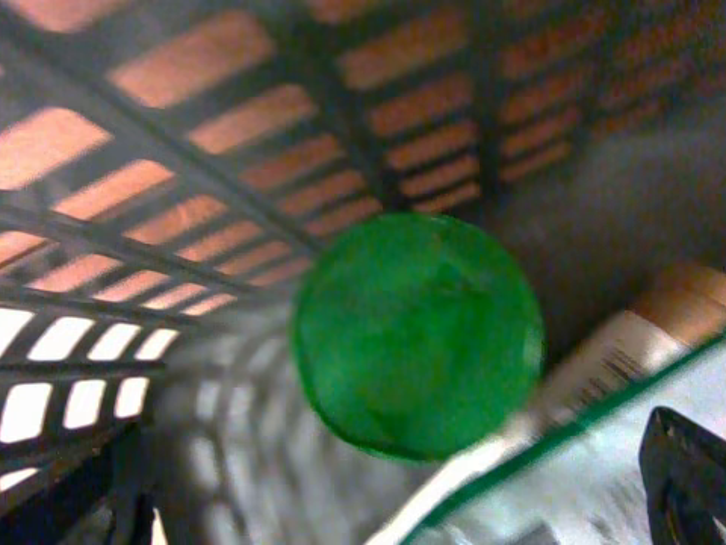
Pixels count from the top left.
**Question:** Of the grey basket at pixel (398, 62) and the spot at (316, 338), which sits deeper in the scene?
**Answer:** spot at (316, 338)

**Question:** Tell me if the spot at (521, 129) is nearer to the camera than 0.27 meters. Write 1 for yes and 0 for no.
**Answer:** 1

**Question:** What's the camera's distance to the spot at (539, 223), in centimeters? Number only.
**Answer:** 20.1

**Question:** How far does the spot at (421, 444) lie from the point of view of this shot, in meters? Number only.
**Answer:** 0.126

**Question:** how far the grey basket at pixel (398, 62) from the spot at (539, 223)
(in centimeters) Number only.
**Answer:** 11.5

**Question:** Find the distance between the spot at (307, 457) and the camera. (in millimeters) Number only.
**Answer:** 215

